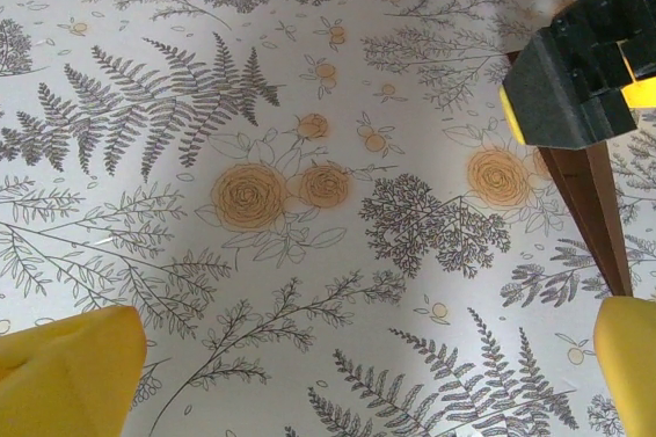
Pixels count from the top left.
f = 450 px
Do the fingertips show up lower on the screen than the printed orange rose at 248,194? Yes.
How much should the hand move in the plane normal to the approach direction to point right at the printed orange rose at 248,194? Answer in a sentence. To line the gripper up with the printed orange rose at 248,194 in its own frame, it should move 6.3cm left and 5.2cm down.
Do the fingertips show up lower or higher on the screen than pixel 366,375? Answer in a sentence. In the picture, the fingertips appear higher than pixel 366,375.
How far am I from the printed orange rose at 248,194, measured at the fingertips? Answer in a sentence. Measured at the fingertips, my distance to the printed orange rose at 248,194 is 16.5cm.
